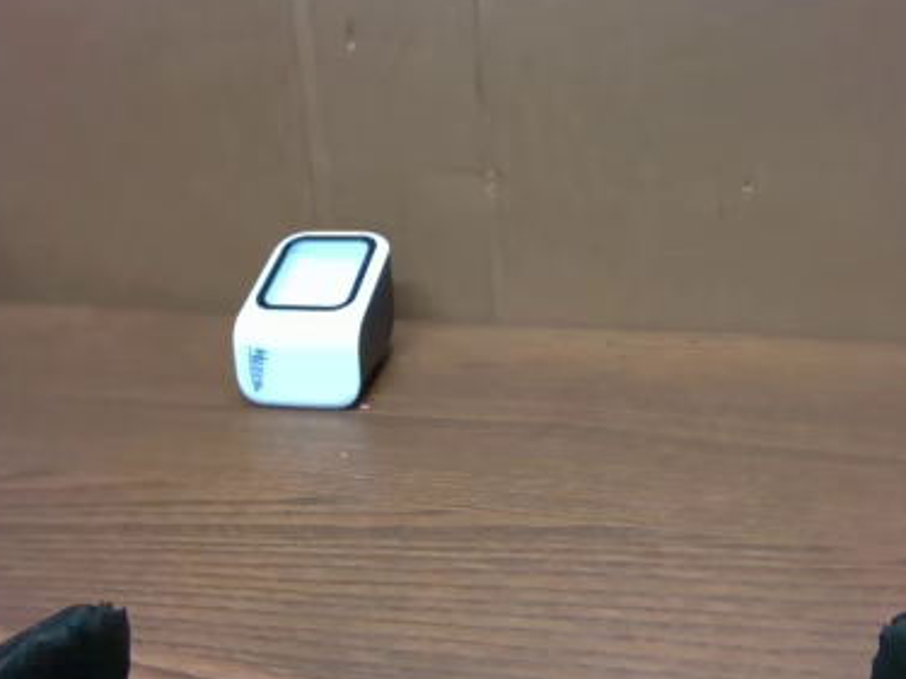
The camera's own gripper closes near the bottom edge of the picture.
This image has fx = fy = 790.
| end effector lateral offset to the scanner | Left by 12.3 centimeters. |
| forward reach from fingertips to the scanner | 40.2 centimeters. |
